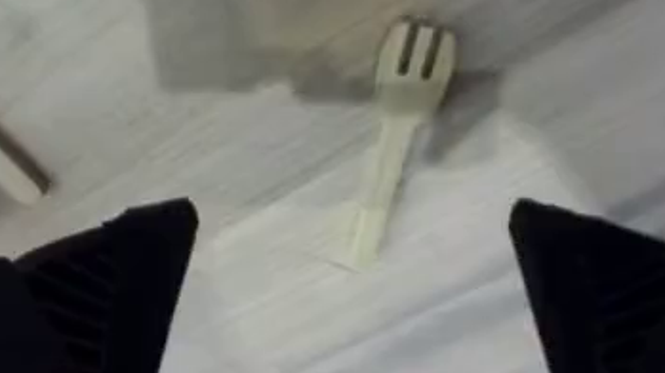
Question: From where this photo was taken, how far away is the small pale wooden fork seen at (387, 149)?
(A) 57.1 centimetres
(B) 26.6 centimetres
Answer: B

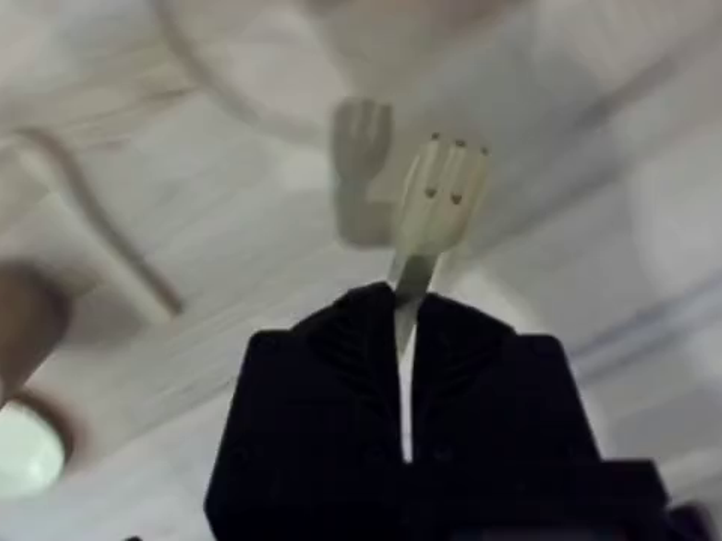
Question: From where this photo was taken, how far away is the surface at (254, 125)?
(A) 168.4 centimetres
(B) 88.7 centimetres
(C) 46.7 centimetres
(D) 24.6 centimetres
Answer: D

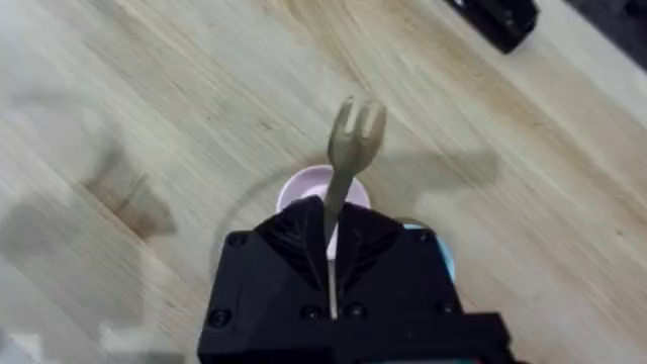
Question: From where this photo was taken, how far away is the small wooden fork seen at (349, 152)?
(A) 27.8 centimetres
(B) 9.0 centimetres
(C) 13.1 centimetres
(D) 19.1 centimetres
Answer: D

